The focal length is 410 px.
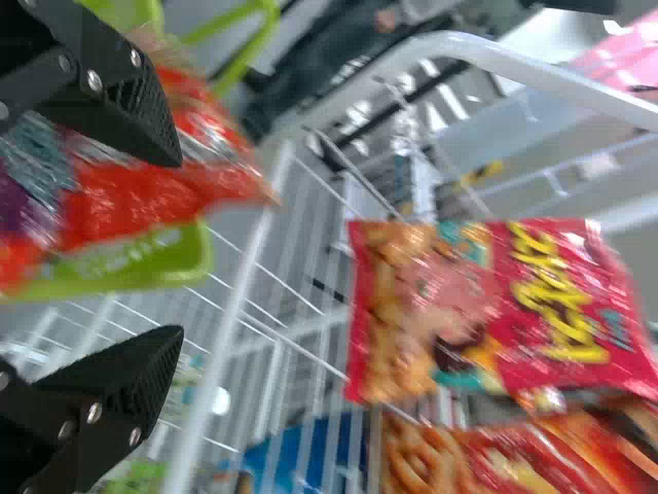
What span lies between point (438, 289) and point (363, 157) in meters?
2.106

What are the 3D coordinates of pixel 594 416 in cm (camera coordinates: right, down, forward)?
(17.4, 11.5, 26.8)

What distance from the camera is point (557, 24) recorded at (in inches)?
98.09

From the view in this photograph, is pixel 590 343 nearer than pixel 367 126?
Yes

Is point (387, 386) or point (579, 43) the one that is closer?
point (387, 386)

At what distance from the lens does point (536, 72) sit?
0.956ft

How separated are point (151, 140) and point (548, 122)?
215.0 centimetres

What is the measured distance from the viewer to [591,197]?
161.5 cm

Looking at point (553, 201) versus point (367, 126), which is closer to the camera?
point (553, 201)

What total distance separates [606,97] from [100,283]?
374 millimetres

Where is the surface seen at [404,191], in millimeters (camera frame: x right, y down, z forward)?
(332, -247, 1902)

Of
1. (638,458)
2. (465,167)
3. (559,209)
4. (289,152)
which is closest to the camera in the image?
(638,458)

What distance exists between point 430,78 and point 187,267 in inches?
78.08

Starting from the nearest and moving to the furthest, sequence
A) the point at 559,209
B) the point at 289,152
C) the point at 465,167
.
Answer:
the point at 289,152
the point at 559,209
the point at 465,167

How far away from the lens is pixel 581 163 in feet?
5.609

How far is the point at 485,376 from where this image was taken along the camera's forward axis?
0.930ft

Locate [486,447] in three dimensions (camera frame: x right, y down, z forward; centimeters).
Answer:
(9.9, 13.1, 25.9)

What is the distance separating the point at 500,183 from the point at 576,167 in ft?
1.107

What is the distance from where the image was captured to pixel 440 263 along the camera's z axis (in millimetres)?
332

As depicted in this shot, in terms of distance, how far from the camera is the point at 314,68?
156.2cm

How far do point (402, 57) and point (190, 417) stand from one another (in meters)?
0.273

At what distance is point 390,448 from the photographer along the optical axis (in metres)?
0.289

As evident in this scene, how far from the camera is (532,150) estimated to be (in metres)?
1.978
